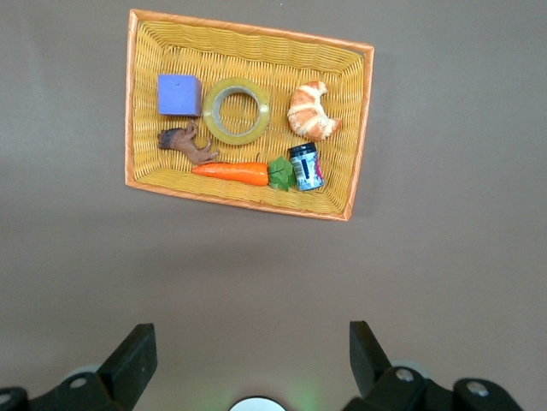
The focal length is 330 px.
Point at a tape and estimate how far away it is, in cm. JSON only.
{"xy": [226, 87], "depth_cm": 54.9}
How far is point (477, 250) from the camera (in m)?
0.621
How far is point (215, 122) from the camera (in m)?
0.573
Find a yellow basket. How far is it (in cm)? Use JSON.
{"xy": [214, 50], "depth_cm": 57.1}
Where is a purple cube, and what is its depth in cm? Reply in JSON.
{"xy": [179, 90], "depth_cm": 53.8}
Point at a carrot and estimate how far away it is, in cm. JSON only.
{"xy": [251, 173], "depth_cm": 58.8}
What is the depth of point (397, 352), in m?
0.658
